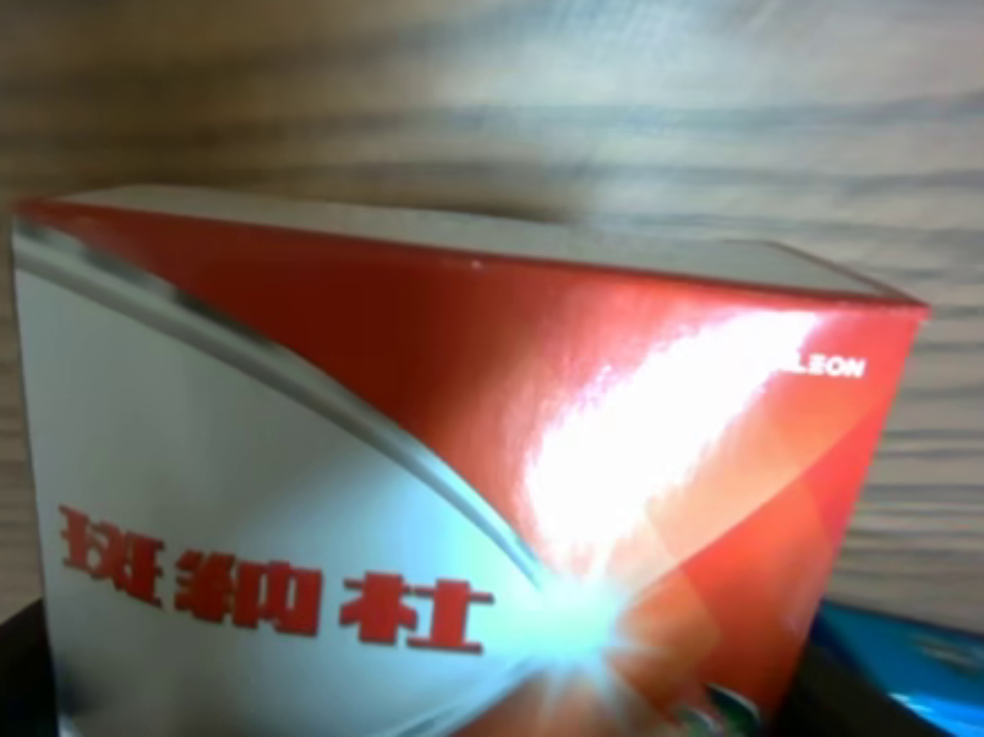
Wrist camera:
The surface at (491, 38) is 0 mm above the work surface.
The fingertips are 41 mm off the work surface.
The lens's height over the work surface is 121 mm.
